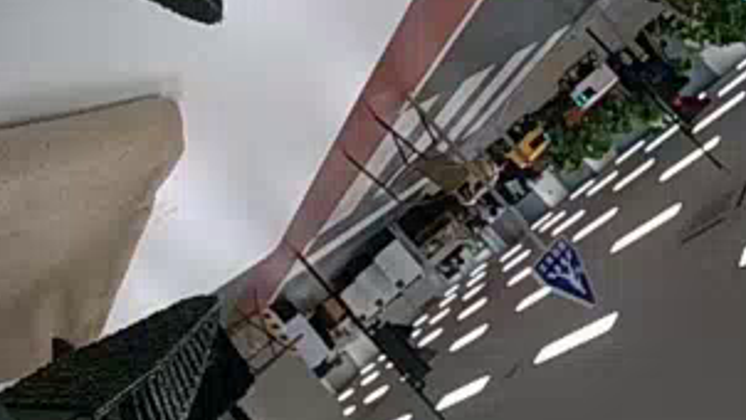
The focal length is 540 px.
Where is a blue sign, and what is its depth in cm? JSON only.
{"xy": [559, 265], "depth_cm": 372.3}
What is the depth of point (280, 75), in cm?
56.6
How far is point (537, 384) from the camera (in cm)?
534.8
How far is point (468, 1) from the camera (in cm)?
337.2
